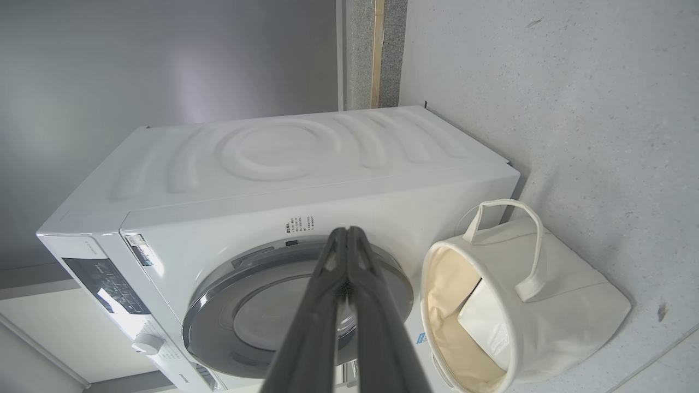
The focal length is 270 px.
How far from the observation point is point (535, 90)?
1.618ft

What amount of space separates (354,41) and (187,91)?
2.352 feet

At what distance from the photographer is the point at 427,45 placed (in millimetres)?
816

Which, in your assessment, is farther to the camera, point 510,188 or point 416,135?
point 416,135

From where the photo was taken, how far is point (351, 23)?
1.074m

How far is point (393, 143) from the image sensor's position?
607mm

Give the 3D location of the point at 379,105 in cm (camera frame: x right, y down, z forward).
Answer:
(12.3, -34.9, 103.2)

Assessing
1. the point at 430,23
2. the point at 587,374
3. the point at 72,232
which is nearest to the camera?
the point at 72,232

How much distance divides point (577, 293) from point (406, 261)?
0.936 feet

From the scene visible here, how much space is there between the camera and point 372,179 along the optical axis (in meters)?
0.481

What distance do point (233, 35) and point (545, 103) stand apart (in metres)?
1.109

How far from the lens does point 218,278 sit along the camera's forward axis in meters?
0.443

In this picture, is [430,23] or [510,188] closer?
[510,188]

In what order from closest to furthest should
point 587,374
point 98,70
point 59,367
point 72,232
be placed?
point 72,232, point 587,374, point 98,70, point 59,367

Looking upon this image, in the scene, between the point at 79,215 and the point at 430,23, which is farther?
the point at 430,23

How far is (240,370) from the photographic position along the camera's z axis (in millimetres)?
623

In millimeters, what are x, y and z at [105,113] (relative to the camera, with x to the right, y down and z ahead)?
(-971, -335, 1062)

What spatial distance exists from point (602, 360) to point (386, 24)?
3.382ft

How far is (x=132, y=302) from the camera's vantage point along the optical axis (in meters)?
0.459

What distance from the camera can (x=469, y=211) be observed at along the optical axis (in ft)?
1.754

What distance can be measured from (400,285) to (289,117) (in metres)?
0.500

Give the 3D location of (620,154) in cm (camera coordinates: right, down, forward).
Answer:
(39.5, -6.1, 37.4)

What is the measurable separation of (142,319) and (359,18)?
3.652 feet
